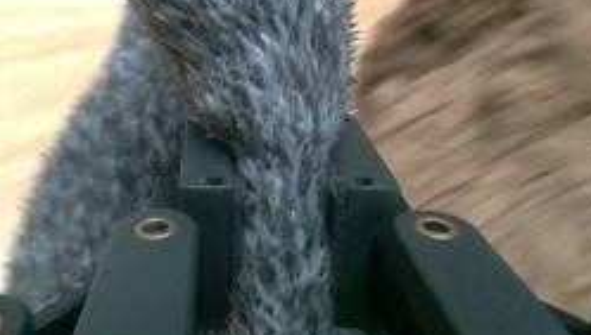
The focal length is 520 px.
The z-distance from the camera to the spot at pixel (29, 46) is 16.7cm.
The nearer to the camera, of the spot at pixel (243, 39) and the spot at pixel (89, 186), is the spot at pixel (243, 39).
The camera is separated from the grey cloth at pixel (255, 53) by 8.6cm.
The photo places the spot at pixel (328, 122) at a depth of 9.0cm.
